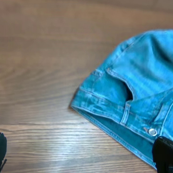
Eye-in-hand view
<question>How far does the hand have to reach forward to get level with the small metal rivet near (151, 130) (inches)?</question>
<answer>7 inches</answer>
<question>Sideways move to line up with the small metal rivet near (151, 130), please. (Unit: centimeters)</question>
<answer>15 centimeters to the right</answer>
